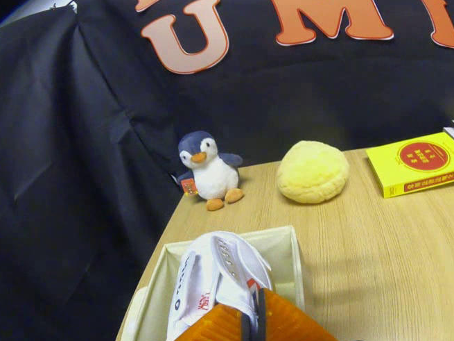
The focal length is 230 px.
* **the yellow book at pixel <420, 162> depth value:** 0.437 meters
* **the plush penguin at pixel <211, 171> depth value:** 0.568 meters
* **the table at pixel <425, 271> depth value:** 0.296 meters
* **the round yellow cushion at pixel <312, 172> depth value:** 0.458 meters
